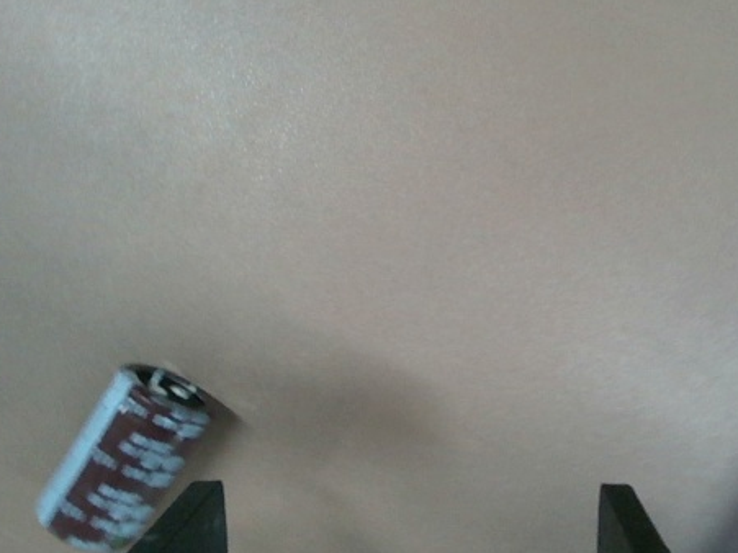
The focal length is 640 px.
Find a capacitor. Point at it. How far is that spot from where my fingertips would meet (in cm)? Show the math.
Where the fingertips would meet: at (412, 518), depth ≈ 16.4 cm
Capacitor: at (125, 460), depth ≈ 17.3 cm
Ahead = object depth − fingertip depth = 17.3 − 16.4 = 0.9 cm
Right of the fingertips ≈ -7.9 cm
Down from the fingertips ≈ -1.2 cm
Distance = √(ahead² + right² + down²) = √(0.9² + (-7.9)² + (-1.2)²) = 8.0 cm
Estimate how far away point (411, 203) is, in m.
0.210
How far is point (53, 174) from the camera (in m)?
0.197
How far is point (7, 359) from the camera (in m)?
0.197
